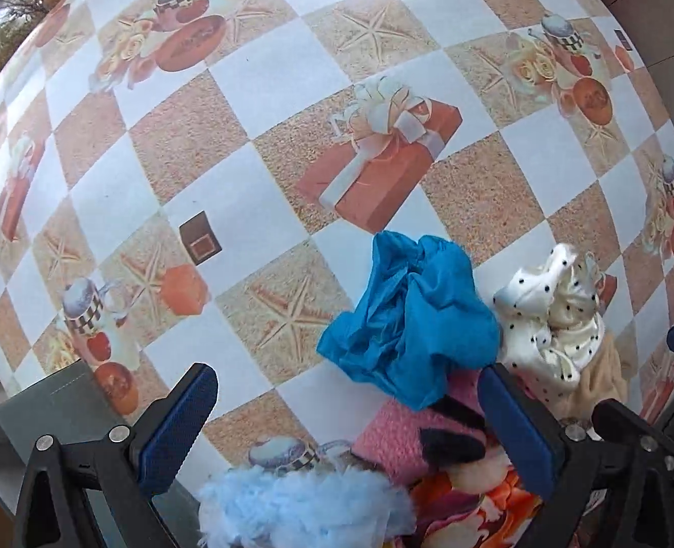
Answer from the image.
The blue cloth seen at (413, 316) and the table seen at (273, 83): which is further from the camera?
table
Does the camera see point (417, 101) from a shorter distance than the cream polka-dot scrunchie seen at (555, 316)? Write 1 for yes and 0 for no.
0
Estimate depth: point (407, 116). Answer in cm. Roughly is fine. Leave out the unit.
16
